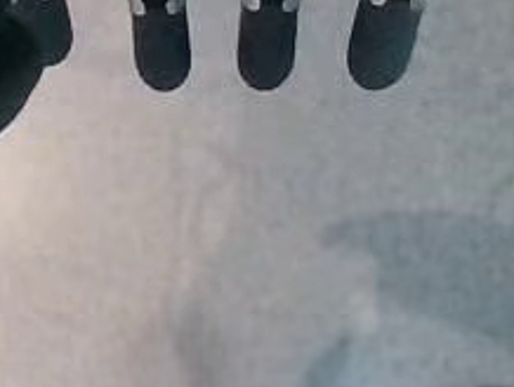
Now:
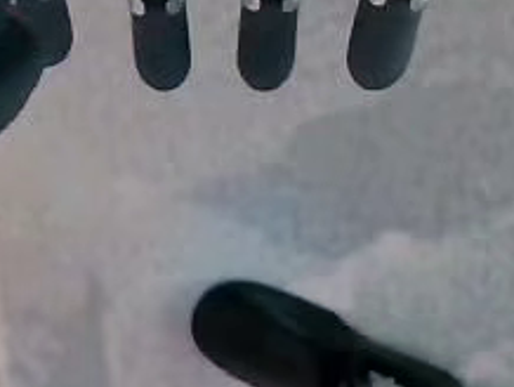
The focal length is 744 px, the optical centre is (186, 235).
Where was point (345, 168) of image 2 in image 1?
out of view
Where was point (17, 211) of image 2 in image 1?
[236, 290]
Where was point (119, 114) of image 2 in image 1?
[364, 188]
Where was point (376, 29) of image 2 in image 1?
on the gripper
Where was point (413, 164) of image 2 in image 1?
out of view
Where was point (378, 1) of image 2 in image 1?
on the gripper
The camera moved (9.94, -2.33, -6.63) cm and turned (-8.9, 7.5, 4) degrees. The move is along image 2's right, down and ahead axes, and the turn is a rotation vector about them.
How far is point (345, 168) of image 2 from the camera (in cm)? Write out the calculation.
In image 1: out of view, so can't triangulate
Depth by eye ~ 51.9 cm
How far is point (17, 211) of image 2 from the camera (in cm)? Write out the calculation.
In image 1: (236, 290)
Lens distortion: small
Without the rotation = (236, 290) rotated by (8.9, -7.5, -4) degrees = (138, 174)
Parallax in x = 138 - 17 = 121 px
Pixels from centre = 138 - 186 = -48 px
Depth = (focal length * move right - pixels from centre * move ahead) / parallax = (744 * 9.94 - (-48) * (-6.63)) / 121 = (7395.36 - 318.24) / 121 = 7077.12 / 121 = 58.5 cm
